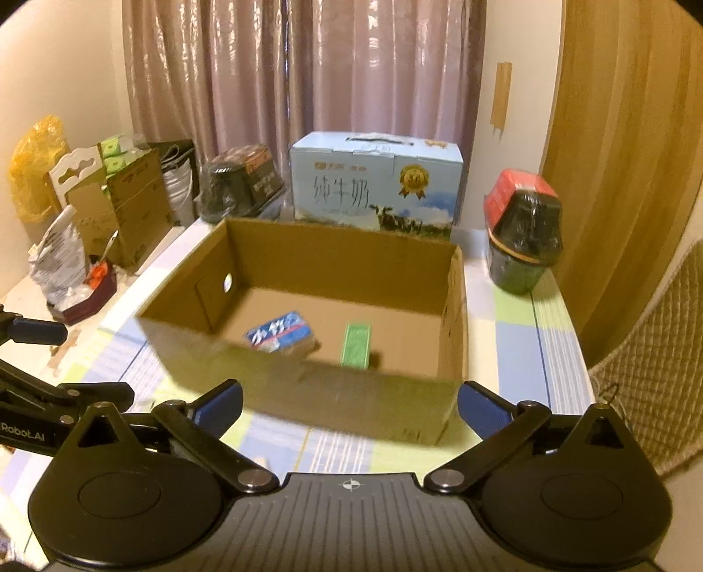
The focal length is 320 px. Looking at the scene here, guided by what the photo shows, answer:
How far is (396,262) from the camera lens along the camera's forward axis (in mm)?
430

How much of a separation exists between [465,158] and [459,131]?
0.126 m

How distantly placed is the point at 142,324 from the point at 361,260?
0.943ft

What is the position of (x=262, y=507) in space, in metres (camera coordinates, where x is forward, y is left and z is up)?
(0.048, 0.015, -0.036)

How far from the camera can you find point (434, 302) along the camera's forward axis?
46.0 cm

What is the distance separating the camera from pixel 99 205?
0.887 m

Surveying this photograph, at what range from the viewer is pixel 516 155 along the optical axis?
0.698 metres

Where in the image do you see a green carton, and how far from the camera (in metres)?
(357, 346), 0.367 metres

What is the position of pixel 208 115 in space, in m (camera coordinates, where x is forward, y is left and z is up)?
(1.304, 0.691, 0.915)

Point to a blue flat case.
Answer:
[279,337]

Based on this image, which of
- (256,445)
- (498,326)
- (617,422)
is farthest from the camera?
(498,326)

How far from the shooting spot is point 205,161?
1.417 metres

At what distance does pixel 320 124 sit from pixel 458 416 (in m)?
1.351

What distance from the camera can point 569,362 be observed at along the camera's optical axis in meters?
0.408

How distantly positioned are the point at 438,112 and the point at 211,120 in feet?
3.512

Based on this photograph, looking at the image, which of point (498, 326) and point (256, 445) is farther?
point (498, 326)

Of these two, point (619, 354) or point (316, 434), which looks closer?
point (316, 434)

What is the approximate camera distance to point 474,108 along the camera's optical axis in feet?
3.726

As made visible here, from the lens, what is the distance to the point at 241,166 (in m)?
0.505
